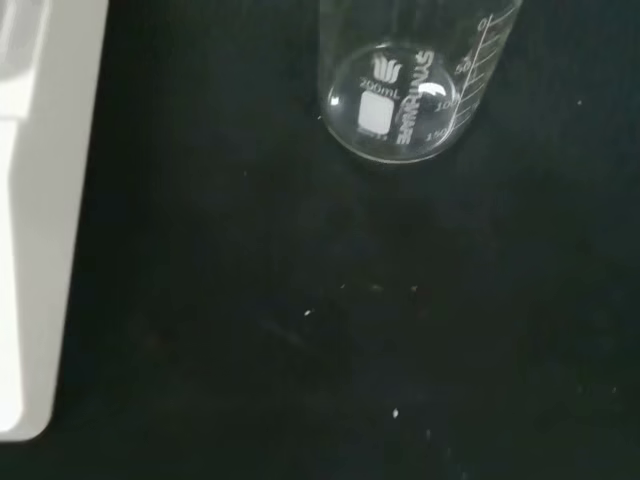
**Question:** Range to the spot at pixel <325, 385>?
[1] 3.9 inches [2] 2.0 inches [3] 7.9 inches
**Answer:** 3

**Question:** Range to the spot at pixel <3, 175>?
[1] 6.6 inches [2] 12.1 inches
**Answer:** 1

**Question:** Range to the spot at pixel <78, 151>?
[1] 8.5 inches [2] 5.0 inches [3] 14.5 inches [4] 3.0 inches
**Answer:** 1

